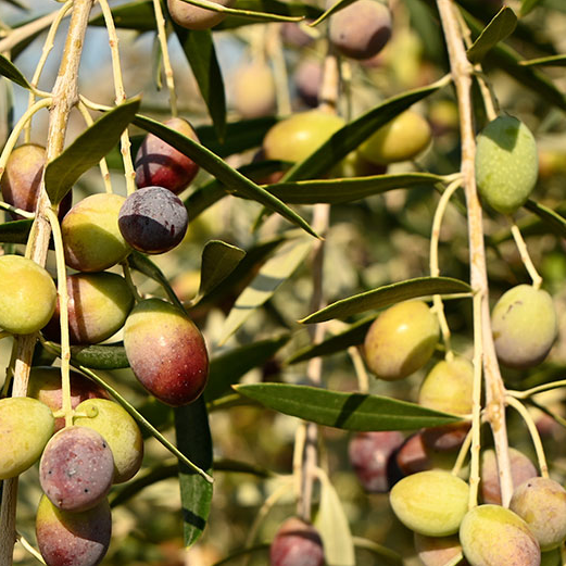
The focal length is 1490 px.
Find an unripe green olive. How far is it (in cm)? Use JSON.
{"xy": [505, 164], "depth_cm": 33.9}
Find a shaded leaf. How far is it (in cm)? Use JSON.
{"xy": [343, 409], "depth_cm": 34.5}
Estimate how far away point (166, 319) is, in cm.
29.0
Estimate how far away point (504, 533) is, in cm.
29.7
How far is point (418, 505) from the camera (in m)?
0.318
